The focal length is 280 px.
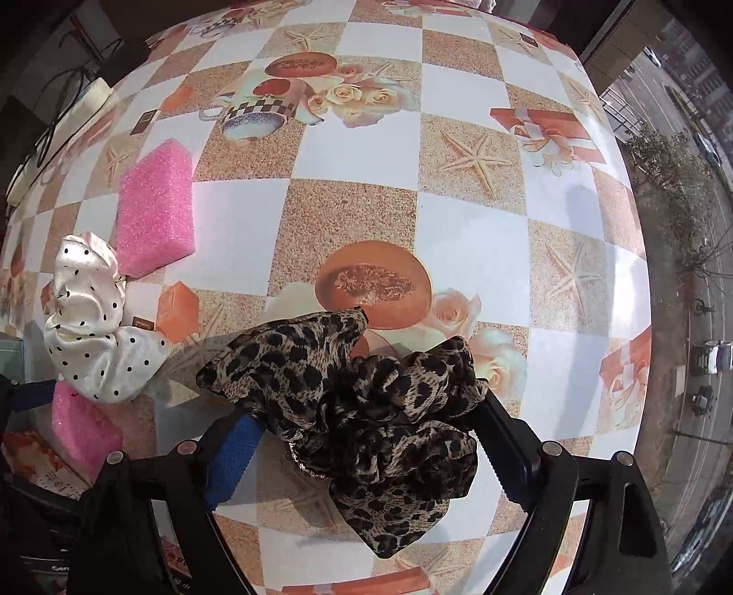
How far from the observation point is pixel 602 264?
0.13m

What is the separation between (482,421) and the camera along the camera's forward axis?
90mm

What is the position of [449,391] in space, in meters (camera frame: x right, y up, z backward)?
(0.028, -0.028, -0.095)

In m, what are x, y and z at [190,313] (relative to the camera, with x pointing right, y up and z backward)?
(-0.090, 0.000, -0.123)

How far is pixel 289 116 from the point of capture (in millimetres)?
134

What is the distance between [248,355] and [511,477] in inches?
3.69

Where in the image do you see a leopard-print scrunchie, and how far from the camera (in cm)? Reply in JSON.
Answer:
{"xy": [366, 412], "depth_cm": 8.9}

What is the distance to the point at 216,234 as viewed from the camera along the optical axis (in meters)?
0.13

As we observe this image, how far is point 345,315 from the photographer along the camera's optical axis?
0.364 feet

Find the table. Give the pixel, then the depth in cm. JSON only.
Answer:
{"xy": [458, 228], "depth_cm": 13.2}

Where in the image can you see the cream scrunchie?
[92, 330]

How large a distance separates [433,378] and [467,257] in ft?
0.23

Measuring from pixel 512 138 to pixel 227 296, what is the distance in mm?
192

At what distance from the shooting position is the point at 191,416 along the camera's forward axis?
0.12 meters

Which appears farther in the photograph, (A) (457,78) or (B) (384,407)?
(A) (457,78)

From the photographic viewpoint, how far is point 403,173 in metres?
0.13

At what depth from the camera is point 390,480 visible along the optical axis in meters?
0.09

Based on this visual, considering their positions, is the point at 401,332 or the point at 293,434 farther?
the point at 401,332

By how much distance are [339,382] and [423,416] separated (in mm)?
32

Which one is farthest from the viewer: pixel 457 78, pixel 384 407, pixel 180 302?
pixel 457 78
